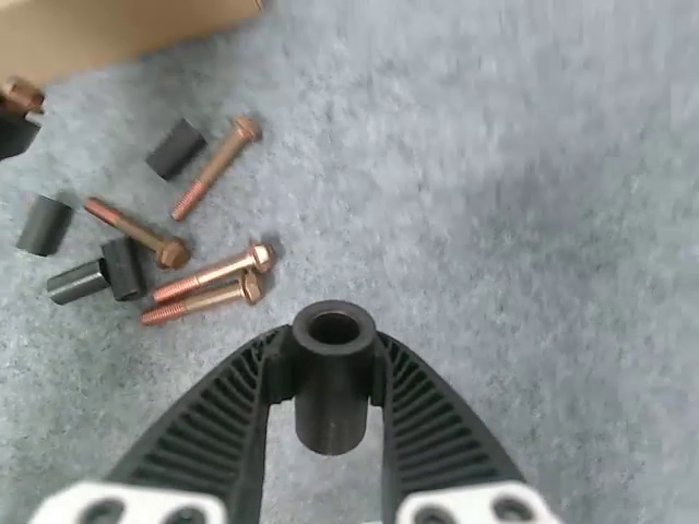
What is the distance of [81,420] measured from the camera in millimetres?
286

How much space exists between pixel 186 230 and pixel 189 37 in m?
0.124

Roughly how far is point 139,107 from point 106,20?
2.02 inches

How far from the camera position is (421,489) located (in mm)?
82

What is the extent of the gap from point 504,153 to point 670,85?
10.0 cm

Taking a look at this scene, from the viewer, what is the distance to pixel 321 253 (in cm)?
28.7

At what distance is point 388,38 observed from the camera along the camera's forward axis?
0.985 ft

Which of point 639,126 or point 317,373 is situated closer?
point 317,373

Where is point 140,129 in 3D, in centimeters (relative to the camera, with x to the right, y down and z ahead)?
(-13.7, -8.3, 30.9)

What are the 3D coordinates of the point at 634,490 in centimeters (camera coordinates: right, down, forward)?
(14.0, 11.7, 25.3)

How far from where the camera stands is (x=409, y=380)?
111 mm

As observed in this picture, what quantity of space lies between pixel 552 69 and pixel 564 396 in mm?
186

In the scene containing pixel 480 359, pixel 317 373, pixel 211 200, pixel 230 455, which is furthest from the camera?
pixel 211 200

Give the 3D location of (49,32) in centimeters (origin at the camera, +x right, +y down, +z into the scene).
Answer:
(-17.4, -12.9, 27.5)

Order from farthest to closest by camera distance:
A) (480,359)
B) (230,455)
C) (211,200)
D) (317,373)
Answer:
(211,200)
(480,359)
(317,373)
(230,455)

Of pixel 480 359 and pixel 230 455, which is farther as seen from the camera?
pixel 480 359

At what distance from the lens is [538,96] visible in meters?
0.286

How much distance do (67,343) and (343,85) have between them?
0.742 feet

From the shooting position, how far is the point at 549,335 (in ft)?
0.881

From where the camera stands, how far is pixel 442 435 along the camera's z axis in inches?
3.65

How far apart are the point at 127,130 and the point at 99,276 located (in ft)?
0.313

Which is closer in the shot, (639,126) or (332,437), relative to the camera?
(332,437)

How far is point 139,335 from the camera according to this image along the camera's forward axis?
29.1 centimetres
